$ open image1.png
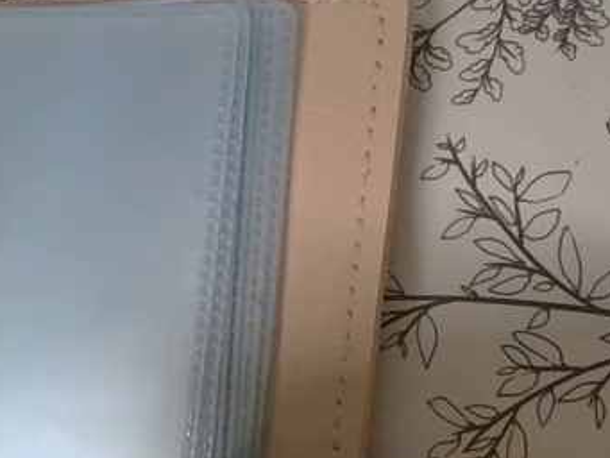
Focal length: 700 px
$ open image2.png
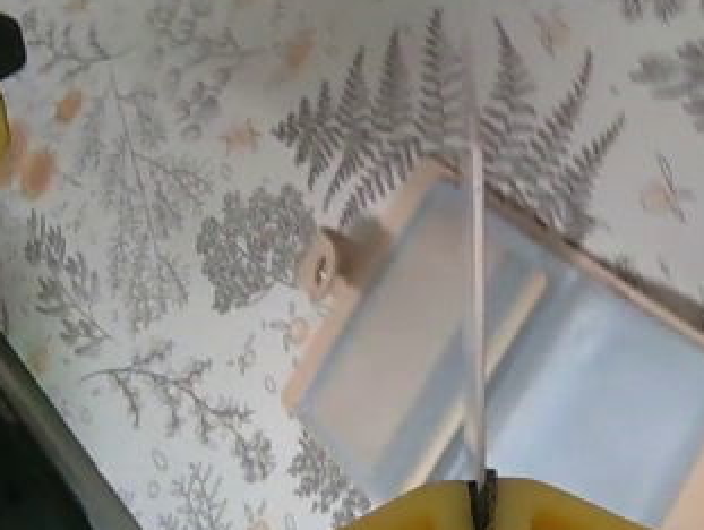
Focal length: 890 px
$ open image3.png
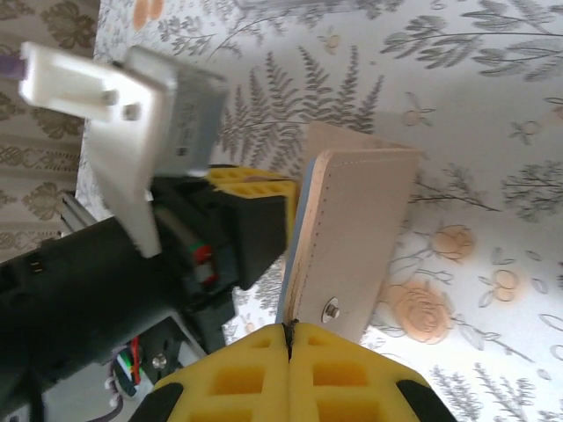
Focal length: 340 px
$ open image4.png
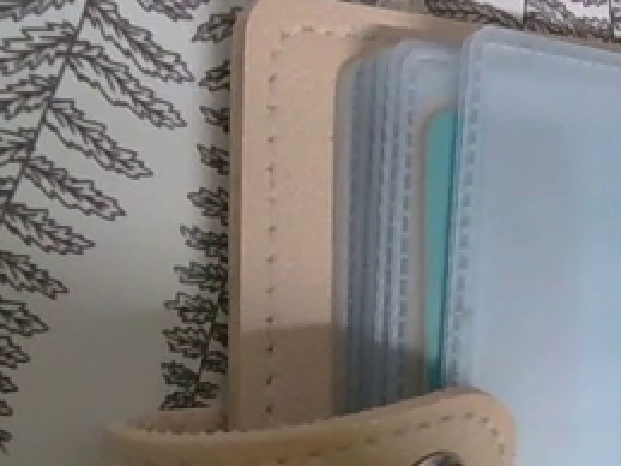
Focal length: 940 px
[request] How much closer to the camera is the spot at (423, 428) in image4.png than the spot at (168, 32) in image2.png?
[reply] 0.355 metres
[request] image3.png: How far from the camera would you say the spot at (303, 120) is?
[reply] 0.224 metres
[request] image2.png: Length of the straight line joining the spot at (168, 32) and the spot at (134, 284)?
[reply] 0.128 metres
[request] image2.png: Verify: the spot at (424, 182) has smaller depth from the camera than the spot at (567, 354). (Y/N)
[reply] N
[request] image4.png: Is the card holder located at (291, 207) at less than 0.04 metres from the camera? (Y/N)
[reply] N
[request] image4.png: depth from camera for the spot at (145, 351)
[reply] 0.092 metres
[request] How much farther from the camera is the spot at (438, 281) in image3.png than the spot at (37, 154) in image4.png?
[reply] 0.075 metres
